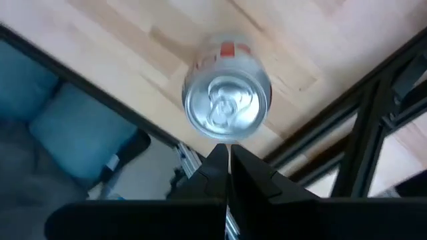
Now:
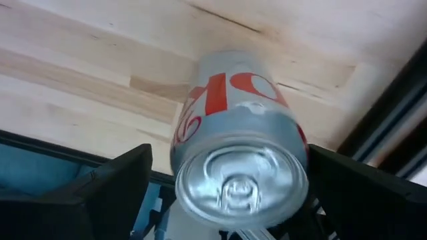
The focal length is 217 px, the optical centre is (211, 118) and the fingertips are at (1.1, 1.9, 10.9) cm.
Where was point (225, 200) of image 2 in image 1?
[212, 115]
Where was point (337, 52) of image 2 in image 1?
[308, 63]
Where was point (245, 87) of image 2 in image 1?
[246, 51]
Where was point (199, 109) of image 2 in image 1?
[215, 52]
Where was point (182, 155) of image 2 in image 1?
[196, 75]
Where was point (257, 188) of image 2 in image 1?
[235, 111]
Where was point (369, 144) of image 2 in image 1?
[305, 140]
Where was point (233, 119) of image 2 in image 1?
[236, 61]
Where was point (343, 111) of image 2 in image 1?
[300, 110]
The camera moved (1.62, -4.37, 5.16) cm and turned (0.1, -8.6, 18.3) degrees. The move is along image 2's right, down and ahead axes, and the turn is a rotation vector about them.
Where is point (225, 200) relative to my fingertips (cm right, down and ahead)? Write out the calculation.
In image 1: (212, 115)
Lens distortion: small
Without the rotation = (212, 115) rotated by (-0.1, 8.6, -18.3) degrees = (243, 110)
Shift in y = 110 - 200 = -90 px
Pixels from centre = 110 - 118 = -8 px
Depth = (focal length · move down - pixels from centre · move ahead) / shift = (217 · (-4.37) - (-8) · 5.16) / (-90) = (-948.29 - (-41.28)) / (-90) = -907.01 / (-90) = 10.1 cm
Right of the camera = (x - centre x) · depth / focal length = (225 - 211) · 10.1 / 217 = 0.7 cm
Down from the camera = (y - centre y) · depth / focal length = (200 - 118) · 10.1 / 217 = 3.8 cm
From the fingertips = (right, down, depth) - fingertips = (0.7, 3.8, 10.1) - (1.1, 1.9, 10.9) = (-0.4, 1.9, -0.8) cm
Would the fingertips close on that exact spot? maybe
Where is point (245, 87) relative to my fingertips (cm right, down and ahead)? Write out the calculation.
In image 1: (246, 51)
Lens distortion: small
Without the rotation = (246, 51) rotated by (-0.1, 8.6, -18.3) degrees = (256, 36)
Shift in y = 36 - 87 = -51 px
Pixels from centre = 36 - 118 = -82 px
Depth = (focal length · move down - pixels from centre · move ahead) / shift = (217 · (-4.37) - (-82) · 5.16) / (-51) = (-948.29 - (-423.12)) / (-51) = -525.17 / (-51) = 10.3 cm
Right of the camera = (x - centre x) · depth / focal length = (245 - 211) · 10.3 / 217 = 1.6 cm
Down from the camera = (y - centre y) · depth / focal length = (87 - 118) · 10.3 / 217 = -1.5 cm
From the fingertips = (right, down, depth) - fingertips = (1.6, -1.5, 10.3) - (1.1, 1.9, 10.9) = (0.5, -3.4, -0.6) cm
Would the fingertips close on that exact spot? no
